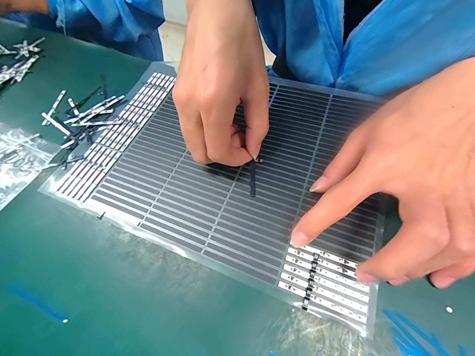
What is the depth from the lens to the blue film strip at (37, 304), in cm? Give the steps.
Edges: (9, 285), (67, 321)
True span across the line of sight ≈ 5.3 cm
Apparent span = √((67 − 9)² + (321 − 285)²) = 68 px
Focal length ≈ 220 px
Depth = focal length × true span ÷ apparent span = 220 × 5.3 ÷ 68 = 17.1 cm
